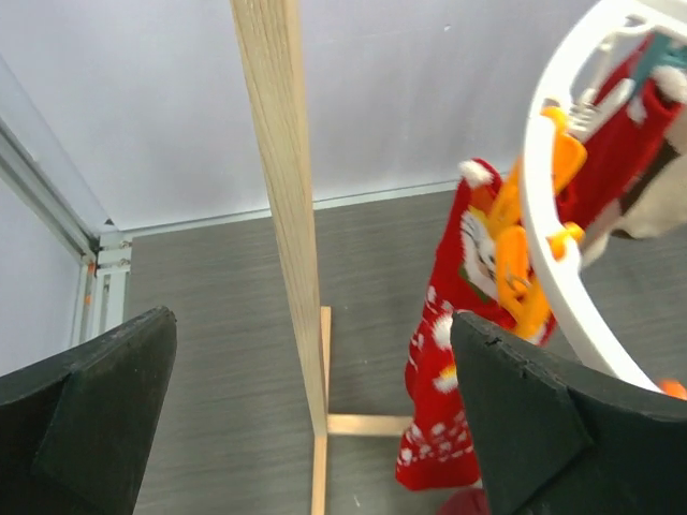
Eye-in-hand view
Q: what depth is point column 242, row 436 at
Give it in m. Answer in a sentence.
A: The range from the camera to point column 242, row 436 is 0.488 meters.
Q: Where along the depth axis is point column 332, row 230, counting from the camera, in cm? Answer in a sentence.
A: Point column 332, row 230 sits 63.1 centimeters from the camera.
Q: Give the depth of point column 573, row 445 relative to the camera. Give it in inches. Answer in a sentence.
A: The z-distance from the camera to point column 573, row 445 is 3.1 inches.
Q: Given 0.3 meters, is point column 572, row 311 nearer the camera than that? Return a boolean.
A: True
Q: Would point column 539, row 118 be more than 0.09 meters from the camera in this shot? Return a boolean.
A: True
